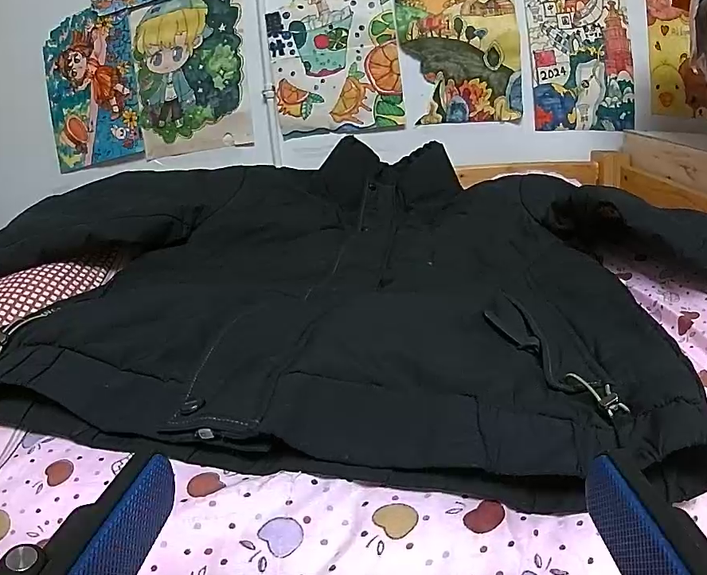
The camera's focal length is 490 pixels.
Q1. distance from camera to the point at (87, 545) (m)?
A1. About 0.070 meters.

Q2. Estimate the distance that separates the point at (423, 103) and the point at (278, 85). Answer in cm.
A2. Somewhere around 29.1 centimeters.

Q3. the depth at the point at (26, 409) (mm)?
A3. Estimated at 278 millimeters.

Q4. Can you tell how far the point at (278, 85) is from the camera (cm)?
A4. The depth is 94.7 centimeters.

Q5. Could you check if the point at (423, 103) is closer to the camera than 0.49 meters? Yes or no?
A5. No

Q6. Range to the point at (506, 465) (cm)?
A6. Maybe 19.4 centimeters.

